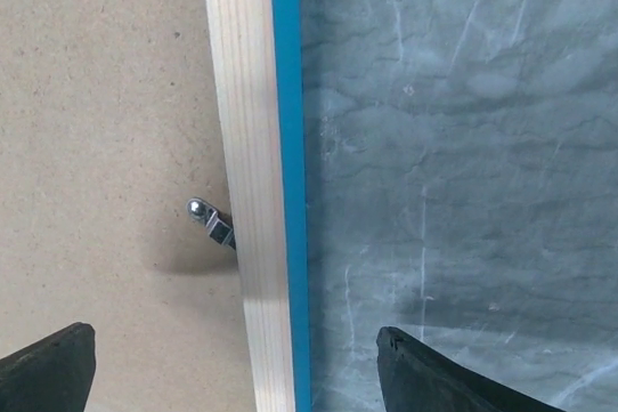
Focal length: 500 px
How far would the fingers have to move in a straight line to touch the metal clip at pixel (205, 213)? Measure in centimetres. Answer in a sentence.
Answer:
The metal clip at pixel (205, 213) sits 3.8 cm from the gripper's fingertips.
